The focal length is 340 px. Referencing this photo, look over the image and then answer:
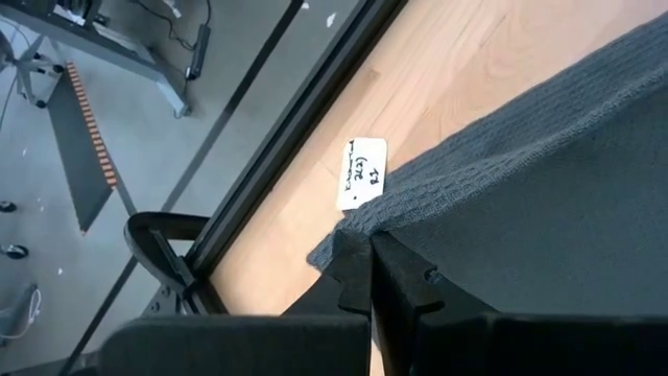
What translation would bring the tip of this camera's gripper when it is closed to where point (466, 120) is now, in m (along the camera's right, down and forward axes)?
(0.067, -0.061, 0.091)

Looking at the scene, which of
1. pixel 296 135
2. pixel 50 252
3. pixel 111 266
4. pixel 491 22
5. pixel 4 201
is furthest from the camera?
pixel 4 201

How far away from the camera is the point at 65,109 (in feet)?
8.82

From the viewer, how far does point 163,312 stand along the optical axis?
287 millimetres

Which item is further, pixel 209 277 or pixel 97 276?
pixel 97 276

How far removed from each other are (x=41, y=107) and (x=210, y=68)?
231.7cm

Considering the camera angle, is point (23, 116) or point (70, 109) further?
point (23, 116)

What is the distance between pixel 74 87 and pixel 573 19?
11.128ft

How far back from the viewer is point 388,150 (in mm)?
223

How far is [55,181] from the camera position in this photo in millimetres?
2600

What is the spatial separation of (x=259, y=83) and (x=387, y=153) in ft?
4.72

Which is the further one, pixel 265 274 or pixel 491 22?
pixel 265 274

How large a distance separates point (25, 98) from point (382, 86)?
424.6 cm

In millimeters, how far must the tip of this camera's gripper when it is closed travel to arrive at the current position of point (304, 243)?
144

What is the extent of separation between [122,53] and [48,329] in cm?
200.1

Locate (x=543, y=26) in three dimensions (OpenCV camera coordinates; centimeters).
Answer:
(11.4, -9.1, 18.5)

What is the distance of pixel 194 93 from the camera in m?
1.79

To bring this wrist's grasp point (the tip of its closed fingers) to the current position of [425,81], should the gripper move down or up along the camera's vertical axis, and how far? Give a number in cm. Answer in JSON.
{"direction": "up", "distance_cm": 8.9}

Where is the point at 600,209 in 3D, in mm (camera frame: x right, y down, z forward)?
(124, 9, 158)

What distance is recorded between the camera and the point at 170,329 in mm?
34

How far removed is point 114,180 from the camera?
2.13 meters

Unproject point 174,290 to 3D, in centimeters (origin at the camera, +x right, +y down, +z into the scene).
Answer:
(-13.2, 8.1, 27.5)

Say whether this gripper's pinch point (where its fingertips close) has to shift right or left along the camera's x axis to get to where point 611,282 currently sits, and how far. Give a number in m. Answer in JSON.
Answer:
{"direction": "right", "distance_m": 0.117}

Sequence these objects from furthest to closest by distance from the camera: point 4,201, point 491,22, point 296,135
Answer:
1. point 4,201
2. point 296,135
3. point 491,22

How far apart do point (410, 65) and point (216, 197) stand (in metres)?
1.50

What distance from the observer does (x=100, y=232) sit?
7.016ft

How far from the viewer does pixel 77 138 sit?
2.49 metres
